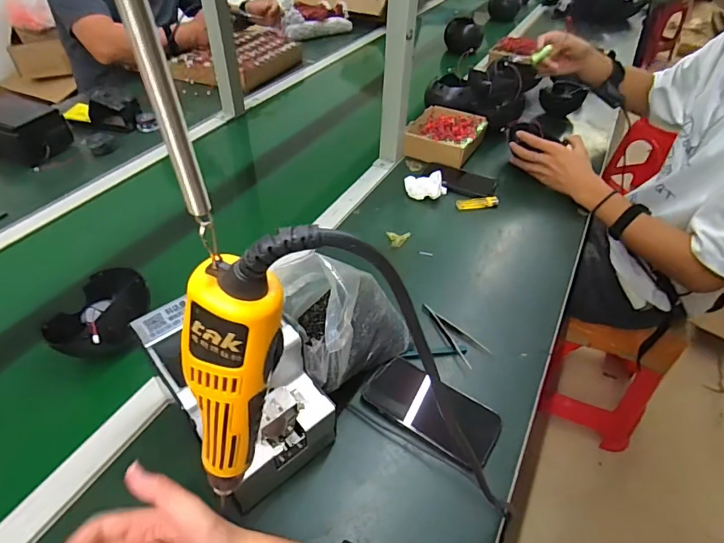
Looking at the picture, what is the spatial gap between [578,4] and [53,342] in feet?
7.52

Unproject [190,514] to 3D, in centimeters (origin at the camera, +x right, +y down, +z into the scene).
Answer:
(-14.1, 19.9, 36.2)

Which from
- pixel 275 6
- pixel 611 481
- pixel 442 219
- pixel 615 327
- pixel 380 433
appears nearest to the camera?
pixel 380 433

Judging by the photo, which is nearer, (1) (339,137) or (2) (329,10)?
(1) (339,137)

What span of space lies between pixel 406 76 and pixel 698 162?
0.54 m

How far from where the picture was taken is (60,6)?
3.939 ft

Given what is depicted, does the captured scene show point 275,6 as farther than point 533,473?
Yes

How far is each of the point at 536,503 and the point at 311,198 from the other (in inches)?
40.34

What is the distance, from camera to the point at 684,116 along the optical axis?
92.7 centimetres

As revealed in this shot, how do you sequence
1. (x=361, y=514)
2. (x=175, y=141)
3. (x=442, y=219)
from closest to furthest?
1. (x=175, y=141)
2. (x=361, y=514)
3. (x=442, y=219)

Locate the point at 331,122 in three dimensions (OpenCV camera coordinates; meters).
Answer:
(-0.083, -0.398, 1.181)

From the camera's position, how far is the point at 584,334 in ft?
3.59

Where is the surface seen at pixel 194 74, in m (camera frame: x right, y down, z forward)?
(-0.463, -0.544, 1.216)

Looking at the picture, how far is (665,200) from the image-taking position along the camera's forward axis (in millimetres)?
858

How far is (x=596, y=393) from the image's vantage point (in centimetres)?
148.2

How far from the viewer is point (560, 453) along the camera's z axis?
1203 mm

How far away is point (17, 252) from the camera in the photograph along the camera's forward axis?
0.75 meters

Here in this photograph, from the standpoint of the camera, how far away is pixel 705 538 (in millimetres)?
1052

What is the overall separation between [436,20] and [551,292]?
1.89 metres

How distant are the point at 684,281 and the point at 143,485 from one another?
2.848ft

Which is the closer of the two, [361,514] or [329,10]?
[361,514]

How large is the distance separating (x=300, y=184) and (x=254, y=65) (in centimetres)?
34.2

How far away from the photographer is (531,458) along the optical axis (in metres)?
1.22
